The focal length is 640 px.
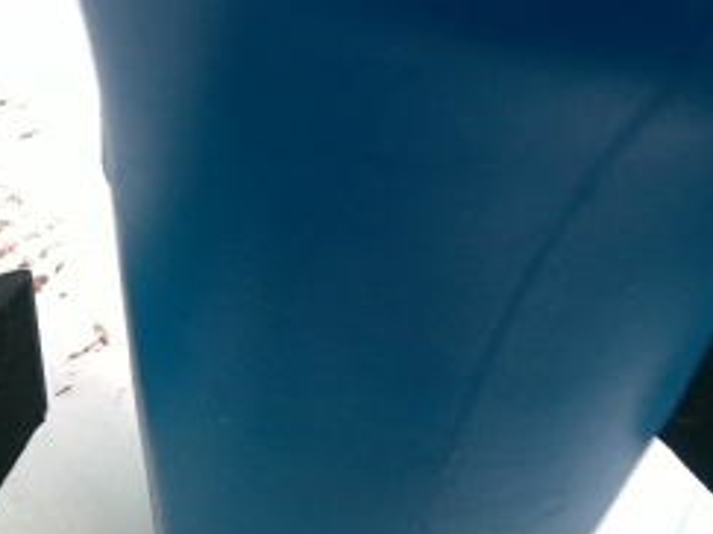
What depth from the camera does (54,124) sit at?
0.886 ft

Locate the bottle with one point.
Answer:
[421, 200]

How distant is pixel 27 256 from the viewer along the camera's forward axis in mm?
211

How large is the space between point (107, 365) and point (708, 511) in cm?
17.3

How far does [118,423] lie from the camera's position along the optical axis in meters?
0.17

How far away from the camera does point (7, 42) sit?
1.043 feet

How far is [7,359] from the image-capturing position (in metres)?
0.08

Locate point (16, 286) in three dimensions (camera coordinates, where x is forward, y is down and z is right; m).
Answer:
(0.080, 0.003, -0.045)

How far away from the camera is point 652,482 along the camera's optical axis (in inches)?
7.45

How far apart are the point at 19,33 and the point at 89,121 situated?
103mm

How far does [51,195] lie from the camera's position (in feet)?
0.77

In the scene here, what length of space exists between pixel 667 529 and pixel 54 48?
335mm

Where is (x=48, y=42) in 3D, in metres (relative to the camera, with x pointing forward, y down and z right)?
(0.324, -0.121, -0.166)

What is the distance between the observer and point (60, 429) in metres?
0.17
